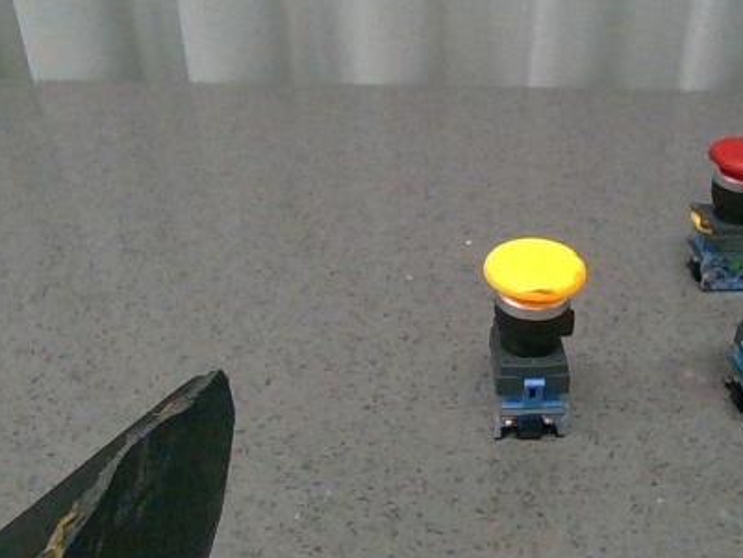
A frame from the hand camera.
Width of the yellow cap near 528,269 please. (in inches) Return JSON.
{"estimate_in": 1.5}
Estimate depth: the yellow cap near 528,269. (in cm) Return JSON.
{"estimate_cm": 27.3}
